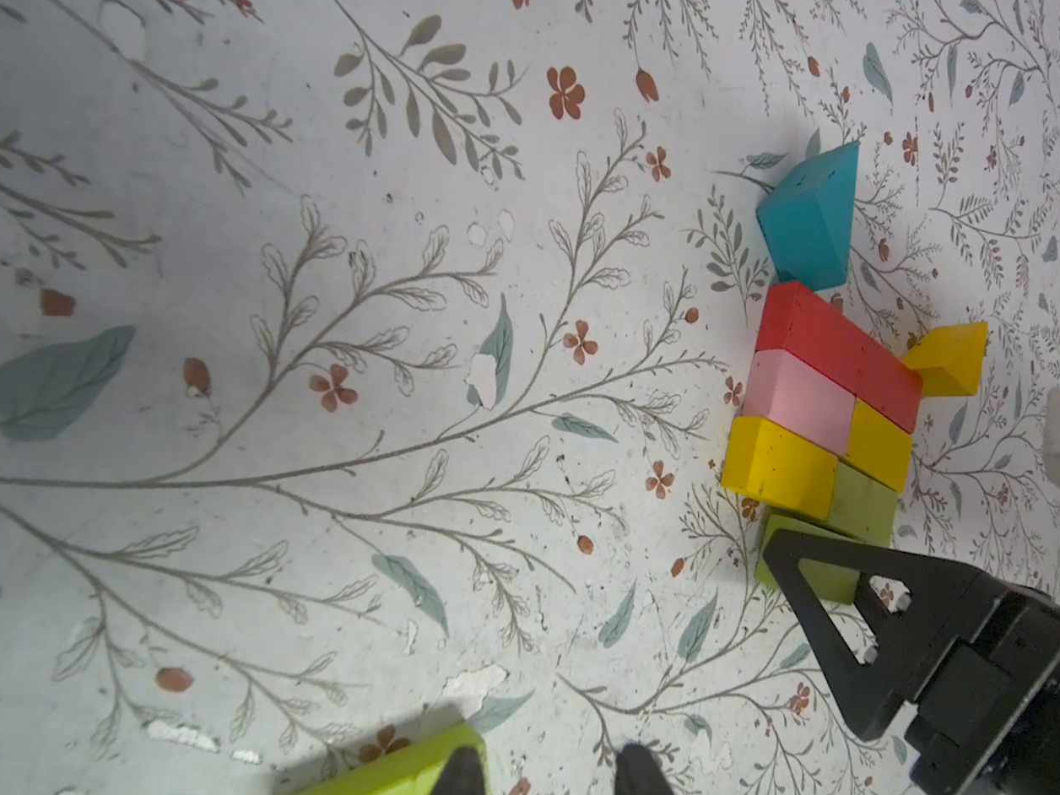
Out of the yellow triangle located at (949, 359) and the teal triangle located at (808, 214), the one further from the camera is the yellow triangle.
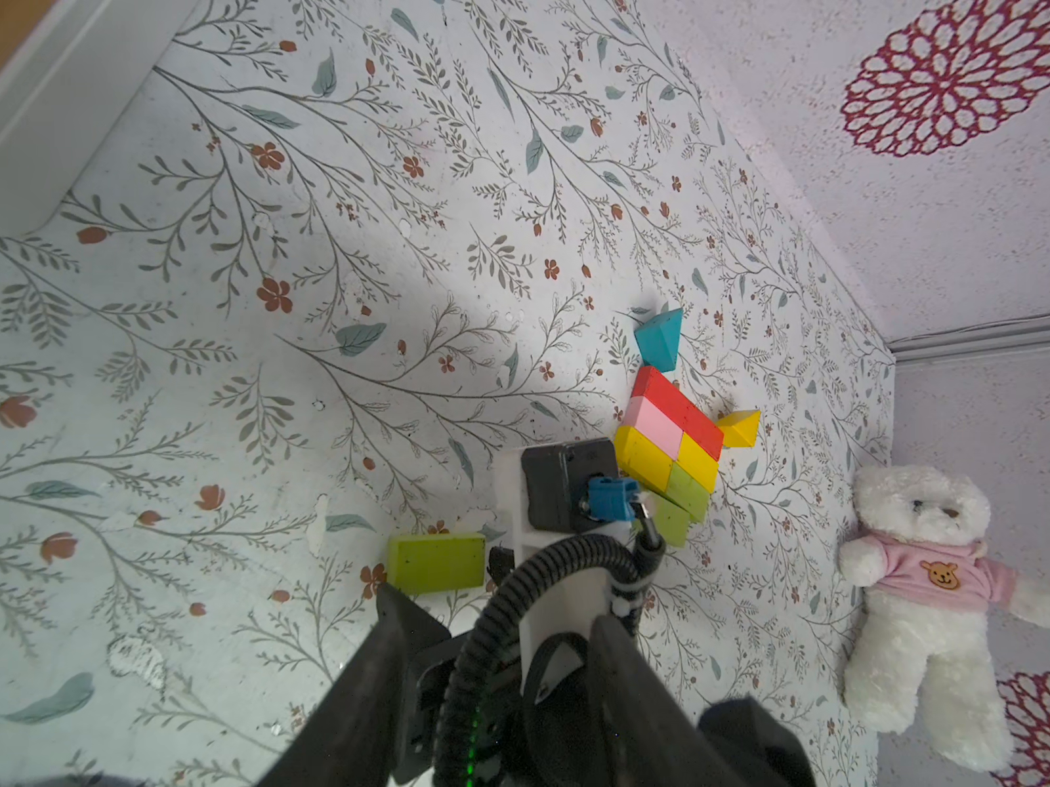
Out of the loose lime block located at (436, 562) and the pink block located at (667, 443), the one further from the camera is the pink block.
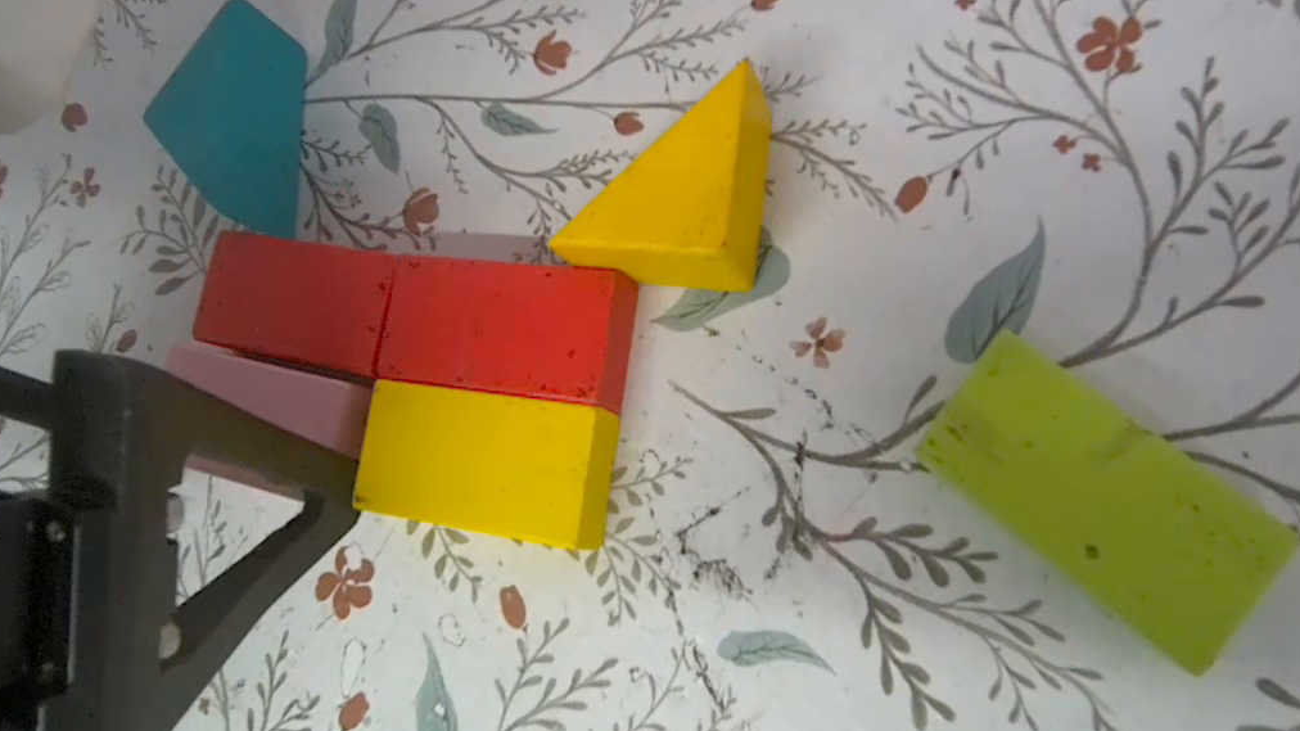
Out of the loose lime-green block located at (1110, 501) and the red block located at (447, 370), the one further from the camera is the red block.
